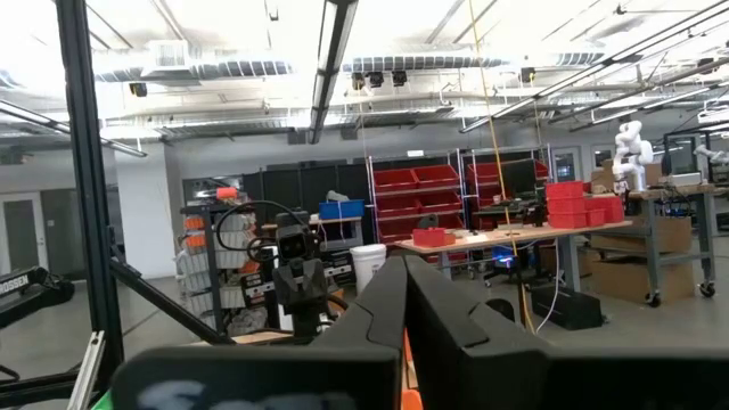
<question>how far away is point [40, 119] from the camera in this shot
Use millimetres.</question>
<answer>approx. 3775 mm</answer>
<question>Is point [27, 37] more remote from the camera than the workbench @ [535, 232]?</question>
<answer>yes</answer>
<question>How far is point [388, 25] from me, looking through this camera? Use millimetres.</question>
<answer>approx. 3712 mm</answer>
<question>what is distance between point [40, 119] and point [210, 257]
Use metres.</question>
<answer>approx. 2.847 m</answer>
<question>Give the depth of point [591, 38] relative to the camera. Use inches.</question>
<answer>approx. 165.1 in</answer>
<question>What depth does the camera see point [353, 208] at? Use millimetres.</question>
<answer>approx. 4323 mm</answer>
